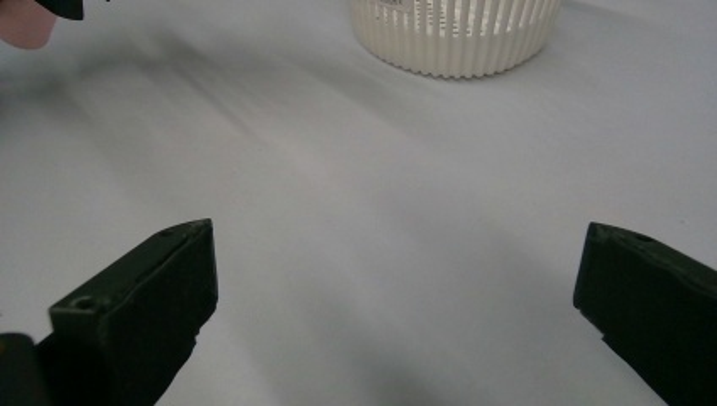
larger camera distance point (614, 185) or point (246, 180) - point (246, 180)
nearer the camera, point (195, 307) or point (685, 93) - point (195, 307)
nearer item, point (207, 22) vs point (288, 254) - point (288, 254)
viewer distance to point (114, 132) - 258 millimeters
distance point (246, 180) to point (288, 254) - 60 millimeters
